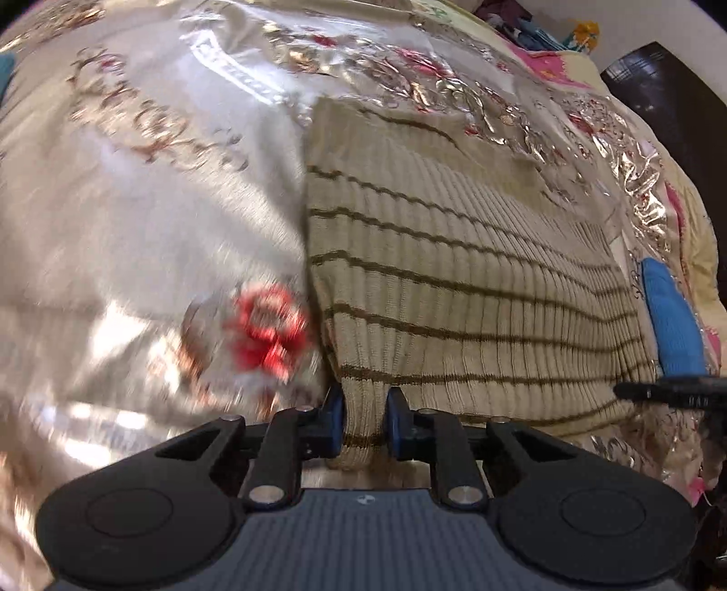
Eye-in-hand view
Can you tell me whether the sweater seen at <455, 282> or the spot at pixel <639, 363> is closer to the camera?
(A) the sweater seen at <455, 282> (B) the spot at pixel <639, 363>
A
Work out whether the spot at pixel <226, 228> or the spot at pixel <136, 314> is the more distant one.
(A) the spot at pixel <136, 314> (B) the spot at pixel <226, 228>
B
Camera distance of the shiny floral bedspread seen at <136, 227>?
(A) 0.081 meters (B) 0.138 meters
B
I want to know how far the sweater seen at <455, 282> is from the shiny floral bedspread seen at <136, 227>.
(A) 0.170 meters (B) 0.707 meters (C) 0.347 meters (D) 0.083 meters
A
